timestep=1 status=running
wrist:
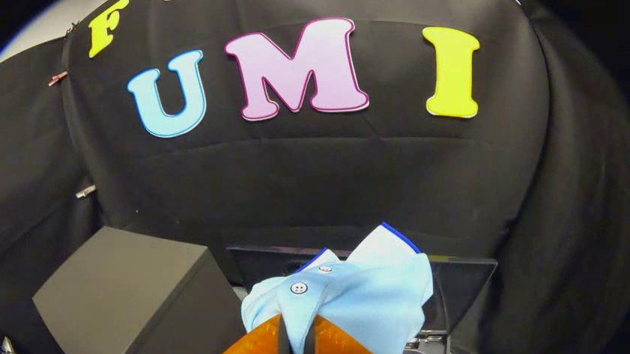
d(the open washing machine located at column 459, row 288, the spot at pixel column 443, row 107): 58.2 centimetres.
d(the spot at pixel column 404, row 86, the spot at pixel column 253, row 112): 45.6 centimetres.
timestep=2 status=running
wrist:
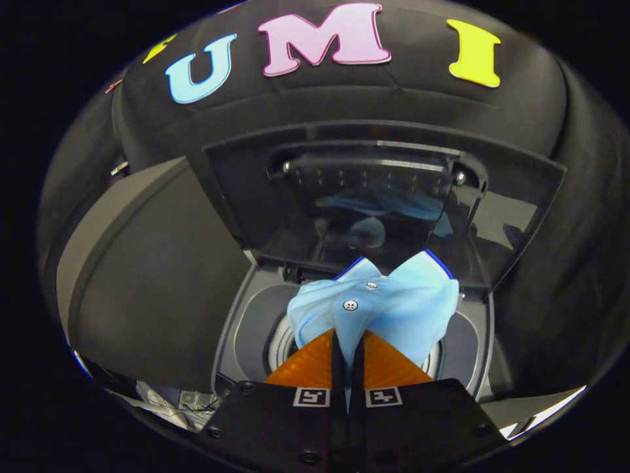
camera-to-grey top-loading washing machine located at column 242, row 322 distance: 30.3 centimetres.
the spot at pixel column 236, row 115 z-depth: 60.8 centimetres.
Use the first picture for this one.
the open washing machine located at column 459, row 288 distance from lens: 27.1 centimetres.
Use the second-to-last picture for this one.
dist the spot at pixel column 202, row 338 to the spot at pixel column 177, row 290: 12.1 centimetres.
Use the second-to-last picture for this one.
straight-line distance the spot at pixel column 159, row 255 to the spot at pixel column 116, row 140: 86.6 centimetres.
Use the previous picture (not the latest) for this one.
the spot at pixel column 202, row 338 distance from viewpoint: 28.7 centimetres.
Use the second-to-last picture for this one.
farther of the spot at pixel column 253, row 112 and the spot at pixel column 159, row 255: The spot at pixel column 253, row 112.
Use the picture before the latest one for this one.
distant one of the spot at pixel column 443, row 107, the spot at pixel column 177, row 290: The spot at pixel column 443, row 107.
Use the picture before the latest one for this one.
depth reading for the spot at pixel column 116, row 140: 82.6 centimetres.
